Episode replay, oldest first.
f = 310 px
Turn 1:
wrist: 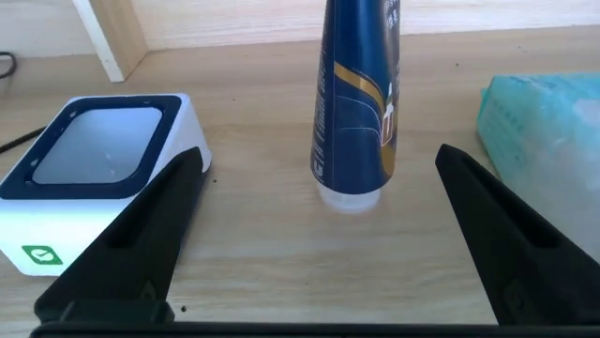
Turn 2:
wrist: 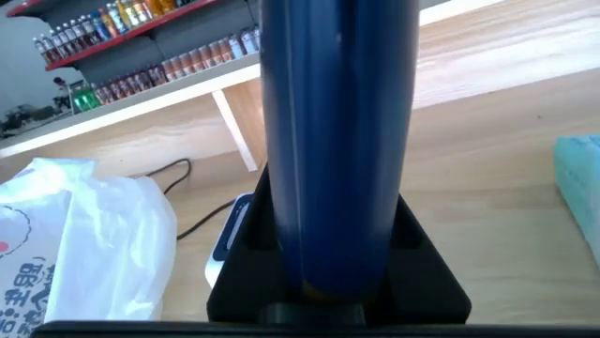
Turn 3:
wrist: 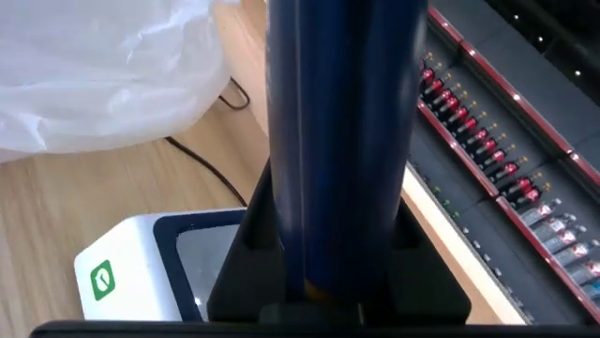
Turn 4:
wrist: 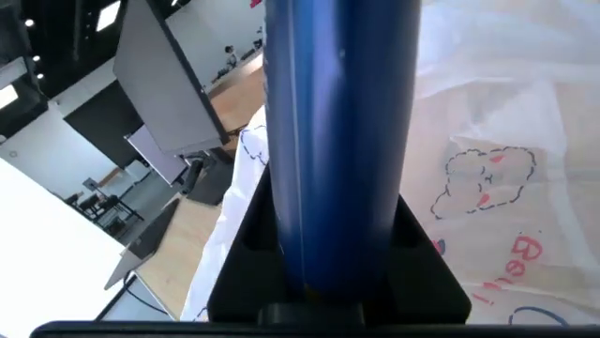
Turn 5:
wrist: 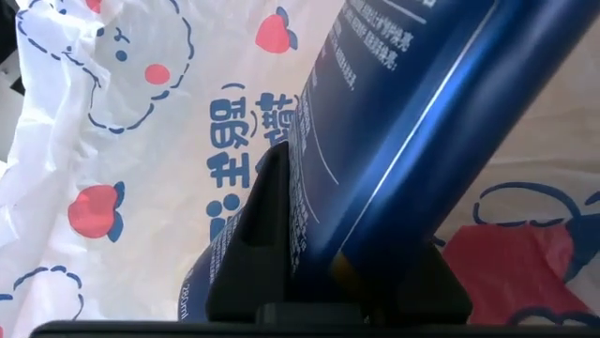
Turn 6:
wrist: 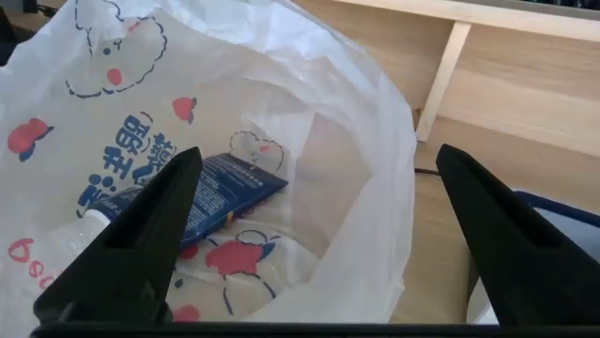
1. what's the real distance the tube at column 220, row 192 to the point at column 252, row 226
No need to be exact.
4 centimetres
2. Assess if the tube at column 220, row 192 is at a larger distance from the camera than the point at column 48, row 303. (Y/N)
Y
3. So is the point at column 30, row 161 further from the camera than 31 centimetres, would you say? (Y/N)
N
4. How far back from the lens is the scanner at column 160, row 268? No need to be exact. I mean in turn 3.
16 centimetres
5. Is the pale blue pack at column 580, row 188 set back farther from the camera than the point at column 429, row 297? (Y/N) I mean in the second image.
Y
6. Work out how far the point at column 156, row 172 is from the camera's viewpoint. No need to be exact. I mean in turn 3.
28 centimetres
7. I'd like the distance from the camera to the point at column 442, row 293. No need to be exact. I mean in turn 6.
24 centimetres
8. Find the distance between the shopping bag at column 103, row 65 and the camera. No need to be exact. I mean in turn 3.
16 centimetres
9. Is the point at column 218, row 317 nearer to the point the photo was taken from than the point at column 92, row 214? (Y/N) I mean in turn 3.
Y
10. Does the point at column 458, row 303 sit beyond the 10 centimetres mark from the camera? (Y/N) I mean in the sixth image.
Y
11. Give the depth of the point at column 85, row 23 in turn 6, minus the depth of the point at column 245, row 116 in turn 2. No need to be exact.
-32 centimetres
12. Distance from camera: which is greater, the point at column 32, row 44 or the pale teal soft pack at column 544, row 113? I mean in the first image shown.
the point at column 32, row 44
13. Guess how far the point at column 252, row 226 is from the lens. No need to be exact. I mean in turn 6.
27 centimetres
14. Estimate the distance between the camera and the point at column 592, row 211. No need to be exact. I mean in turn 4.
18 centimetres
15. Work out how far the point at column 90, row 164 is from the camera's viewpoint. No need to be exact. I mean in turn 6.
23 centimetres
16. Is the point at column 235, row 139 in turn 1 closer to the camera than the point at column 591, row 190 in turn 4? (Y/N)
N
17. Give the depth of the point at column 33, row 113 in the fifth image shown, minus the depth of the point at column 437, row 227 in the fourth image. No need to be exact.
-12 centimetres
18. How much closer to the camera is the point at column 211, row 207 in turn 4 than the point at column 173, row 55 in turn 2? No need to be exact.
135 centimetres
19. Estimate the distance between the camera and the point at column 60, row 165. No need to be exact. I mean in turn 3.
21 centimetres
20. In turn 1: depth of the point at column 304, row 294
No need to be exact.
18 centimetres
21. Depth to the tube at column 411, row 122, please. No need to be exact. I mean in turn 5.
5 centimetres
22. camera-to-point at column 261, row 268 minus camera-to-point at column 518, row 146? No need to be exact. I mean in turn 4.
-17 centimetres
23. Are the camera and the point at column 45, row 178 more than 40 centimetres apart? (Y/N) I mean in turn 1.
N
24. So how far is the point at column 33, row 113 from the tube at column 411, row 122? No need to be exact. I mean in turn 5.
15 centimetres
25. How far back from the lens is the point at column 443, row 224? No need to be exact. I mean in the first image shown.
22 centimetres
